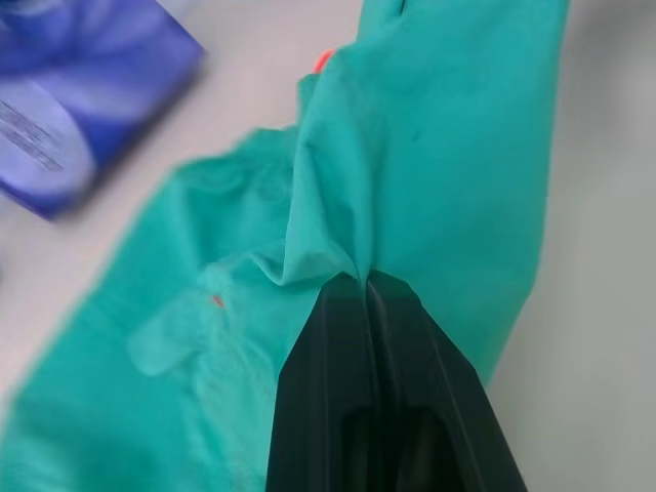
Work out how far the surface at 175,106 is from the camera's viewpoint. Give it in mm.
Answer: 437 mm
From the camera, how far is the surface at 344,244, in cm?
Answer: 10.1 cm
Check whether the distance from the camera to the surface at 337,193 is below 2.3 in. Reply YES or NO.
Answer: NO
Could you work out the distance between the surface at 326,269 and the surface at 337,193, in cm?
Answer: 2.1 cm
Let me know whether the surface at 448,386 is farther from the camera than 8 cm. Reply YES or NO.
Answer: NO
